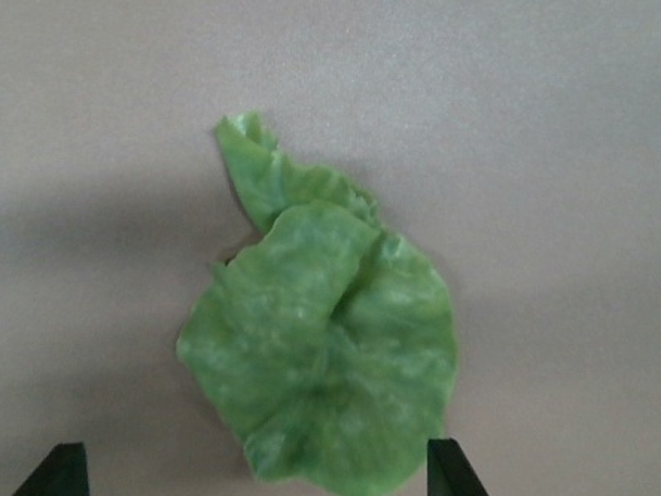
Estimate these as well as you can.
What's the distance from my viewpoint to the lettuce at <323, 355> (cm)? Answer in JSON. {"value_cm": 20.4}
Distance of the spot at pixel <429, 323> relative to the lettuce at <323, 355> (cm)? Answer in JSON. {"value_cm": 3.9}
Measure the straight-line distance from the spot at pixel <264, 273> to the spot at pixel <359, 416>. (in cm) Answer in JSON. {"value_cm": 6.2}
From where this photo was taken, how far away is the spot at pixel <101, 201> (cm)? Answer in JSON. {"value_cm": 20.8}
camera to the spot at pixel <429, 323> distance pls
(in cm) Answer in JSON. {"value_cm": 20.5}
the depth at the spot at pixel <359, 416> (cm)? Answer in JSON. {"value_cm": 20.6}
